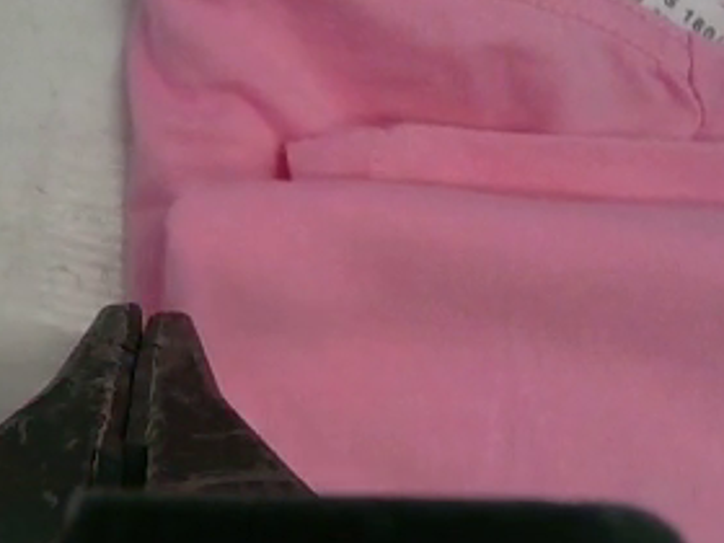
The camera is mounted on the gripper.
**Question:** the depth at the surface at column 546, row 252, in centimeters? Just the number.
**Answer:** 17.9

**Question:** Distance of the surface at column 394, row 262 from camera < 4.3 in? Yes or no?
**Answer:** no

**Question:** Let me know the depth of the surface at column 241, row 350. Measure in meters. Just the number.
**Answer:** 0.165

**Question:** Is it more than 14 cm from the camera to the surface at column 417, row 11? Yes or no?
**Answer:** yes

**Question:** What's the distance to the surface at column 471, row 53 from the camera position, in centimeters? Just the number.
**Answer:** 17.9

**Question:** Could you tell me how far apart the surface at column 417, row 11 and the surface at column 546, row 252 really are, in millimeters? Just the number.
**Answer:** 46

